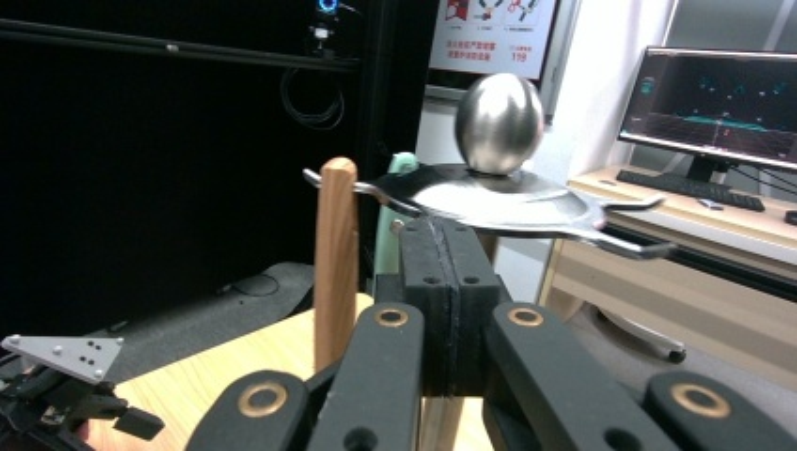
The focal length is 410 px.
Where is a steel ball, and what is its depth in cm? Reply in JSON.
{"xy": [500, 111], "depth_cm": 13.6}
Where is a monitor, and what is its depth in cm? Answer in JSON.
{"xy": [718, 100], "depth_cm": 140.5}
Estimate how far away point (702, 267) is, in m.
0.932
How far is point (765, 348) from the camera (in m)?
1.142
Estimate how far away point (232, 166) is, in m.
1.505
